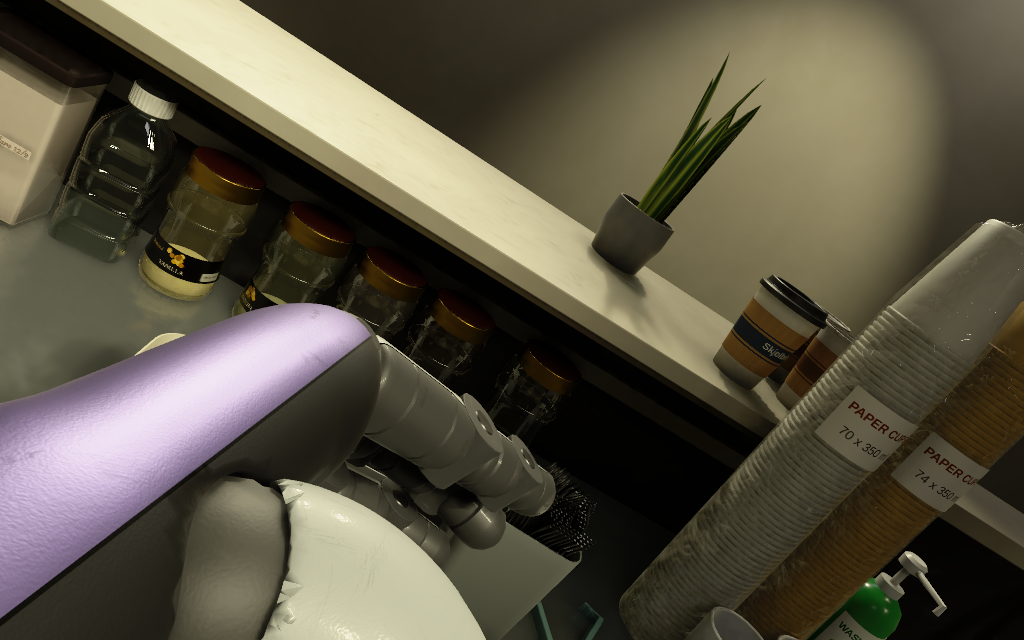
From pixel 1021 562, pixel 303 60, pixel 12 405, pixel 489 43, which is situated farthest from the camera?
pixel 489 43

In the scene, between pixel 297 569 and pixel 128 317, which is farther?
pixel 128 317

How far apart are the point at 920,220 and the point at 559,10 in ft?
4.104

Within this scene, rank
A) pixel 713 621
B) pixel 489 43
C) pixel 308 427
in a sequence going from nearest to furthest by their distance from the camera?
pixel 308 427
pixel 713 621
pixel 489 43

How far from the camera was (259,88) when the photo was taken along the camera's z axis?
2.323 ft

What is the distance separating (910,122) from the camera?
2088mm

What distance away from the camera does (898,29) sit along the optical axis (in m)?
1.996

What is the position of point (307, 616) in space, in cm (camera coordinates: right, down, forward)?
(-3.3, 4.8, 11.7)

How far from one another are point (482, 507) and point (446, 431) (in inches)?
3.84

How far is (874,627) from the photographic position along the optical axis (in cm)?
88.5

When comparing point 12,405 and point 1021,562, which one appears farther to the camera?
point 1021,562

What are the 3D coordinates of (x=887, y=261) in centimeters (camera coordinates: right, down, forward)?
(116.2, -18.1, 224.4)

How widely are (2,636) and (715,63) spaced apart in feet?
7.174

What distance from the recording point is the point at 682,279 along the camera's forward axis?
227.4 centimetres

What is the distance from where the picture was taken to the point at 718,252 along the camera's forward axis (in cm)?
224.0

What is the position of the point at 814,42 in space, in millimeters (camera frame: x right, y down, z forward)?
(839, -770, 2011)

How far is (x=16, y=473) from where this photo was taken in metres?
0.095

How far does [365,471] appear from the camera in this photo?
1.718ft

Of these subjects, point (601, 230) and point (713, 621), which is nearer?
point (713, 621)

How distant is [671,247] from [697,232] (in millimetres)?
89

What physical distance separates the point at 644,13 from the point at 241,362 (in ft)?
6.789

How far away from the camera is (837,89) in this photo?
6.749 feet

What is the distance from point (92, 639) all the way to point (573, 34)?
210.5 centimetres
